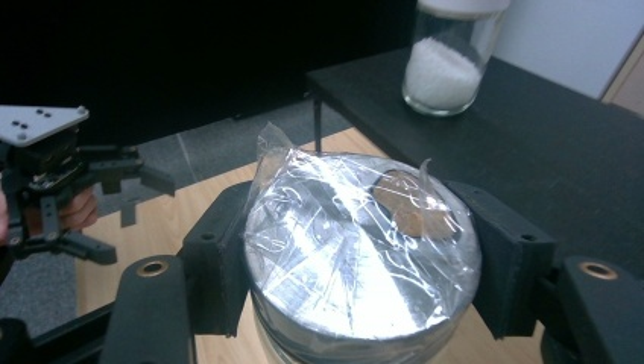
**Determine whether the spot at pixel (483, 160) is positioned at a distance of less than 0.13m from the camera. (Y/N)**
N

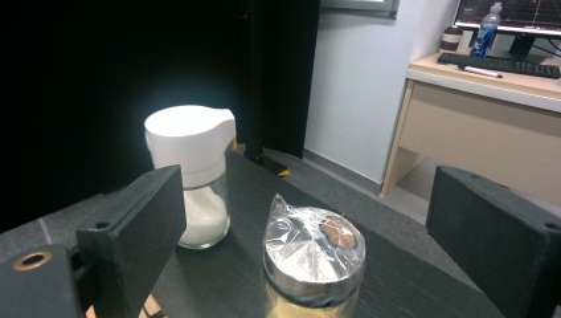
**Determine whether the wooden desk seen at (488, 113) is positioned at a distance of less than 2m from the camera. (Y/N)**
Y

